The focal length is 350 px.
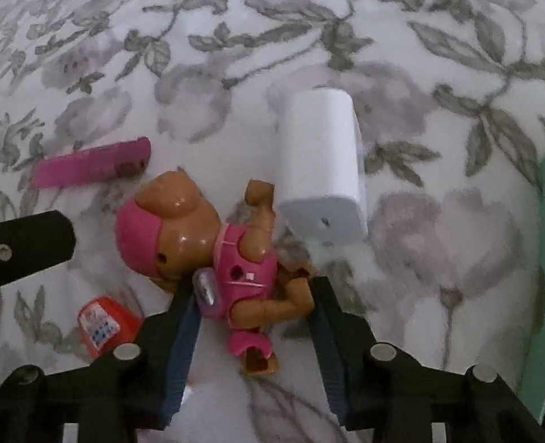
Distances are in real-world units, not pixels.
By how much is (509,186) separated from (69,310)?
211 mm

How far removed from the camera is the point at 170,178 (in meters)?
0.11

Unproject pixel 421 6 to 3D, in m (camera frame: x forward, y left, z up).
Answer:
(0.171, -0.095, 0.129)

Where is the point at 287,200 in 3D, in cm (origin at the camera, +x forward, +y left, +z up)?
(10.3, -0.4, 0.6)

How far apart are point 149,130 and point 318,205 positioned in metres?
0.12

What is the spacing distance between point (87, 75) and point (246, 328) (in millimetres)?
219

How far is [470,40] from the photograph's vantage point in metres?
0.15

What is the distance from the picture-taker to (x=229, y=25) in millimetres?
199

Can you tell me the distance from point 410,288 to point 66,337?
0.15 meters

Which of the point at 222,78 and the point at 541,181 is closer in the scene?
the point at 541,181

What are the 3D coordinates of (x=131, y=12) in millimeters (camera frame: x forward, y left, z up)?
(240, 119, 177)

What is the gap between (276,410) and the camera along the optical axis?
0.12m

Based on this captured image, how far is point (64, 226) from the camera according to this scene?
0.350ft

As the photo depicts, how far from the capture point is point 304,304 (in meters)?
0.10

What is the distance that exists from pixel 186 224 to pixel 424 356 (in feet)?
0.31

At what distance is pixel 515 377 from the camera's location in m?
0.10

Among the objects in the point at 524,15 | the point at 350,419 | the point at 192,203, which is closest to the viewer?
the point at 350,419

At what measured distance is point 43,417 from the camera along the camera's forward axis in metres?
0.06

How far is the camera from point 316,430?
110mm

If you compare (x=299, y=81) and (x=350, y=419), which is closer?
(x=350, y=419)

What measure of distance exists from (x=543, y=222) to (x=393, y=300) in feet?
0.24

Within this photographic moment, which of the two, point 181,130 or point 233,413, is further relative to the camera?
point 181,130

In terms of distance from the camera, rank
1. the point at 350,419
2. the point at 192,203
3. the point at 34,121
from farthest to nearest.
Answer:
the point at 34,121 → the point at 192,203 → the point at 350,419
